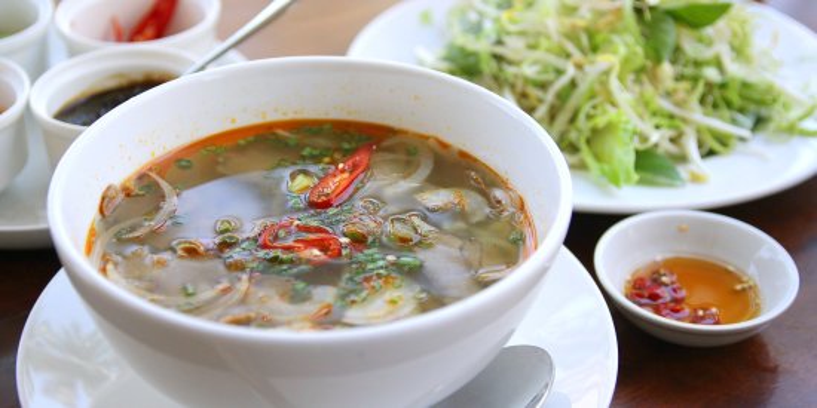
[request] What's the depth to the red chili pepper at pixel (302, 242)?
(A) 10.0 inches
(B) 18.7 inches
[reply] B
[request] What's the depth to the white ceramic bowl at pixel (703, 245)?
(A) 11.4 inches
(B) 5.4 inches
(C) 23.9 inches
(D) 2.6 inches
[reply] C
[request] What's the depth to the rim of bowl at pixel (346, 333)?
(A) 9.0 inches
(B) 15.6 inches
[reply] B
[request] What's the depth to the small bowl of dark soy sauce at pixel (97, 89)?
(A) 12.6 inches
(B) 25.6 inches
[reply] B
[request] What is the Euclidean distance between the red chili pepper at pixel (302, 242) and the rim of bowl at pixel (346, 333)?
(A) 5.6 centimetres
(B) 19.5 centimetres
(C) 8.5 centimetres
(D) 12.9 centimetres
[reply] C
